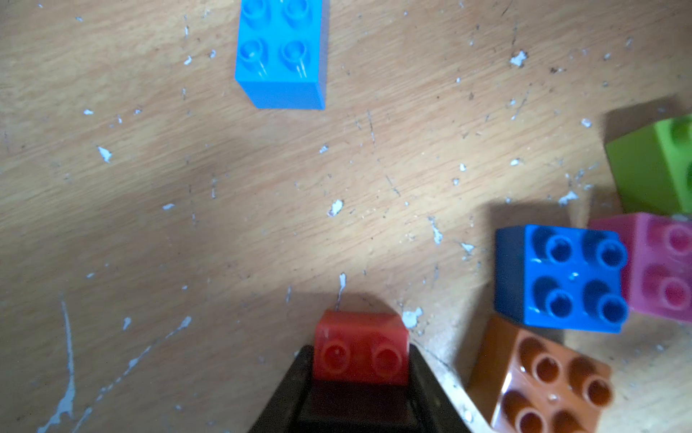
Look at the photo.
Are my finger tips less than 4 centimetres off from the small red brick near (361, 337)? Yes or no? yes
